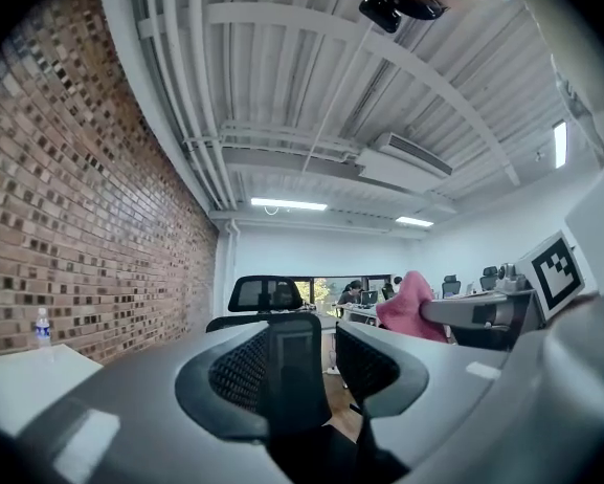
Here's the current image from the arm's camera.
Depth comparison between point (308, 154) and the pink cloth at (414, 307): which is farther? Looks like point (308, 154).
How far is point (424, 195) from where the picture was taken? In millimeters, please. I'd estimate 2632 mm.
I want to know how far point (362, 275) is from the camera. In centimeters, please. Roughly 393 cm.
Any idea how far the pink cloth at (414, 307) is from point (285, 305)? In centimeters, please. About 66 cm.
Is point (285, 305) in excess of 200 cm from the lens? No.
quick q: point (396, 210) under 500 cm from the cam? Yes.
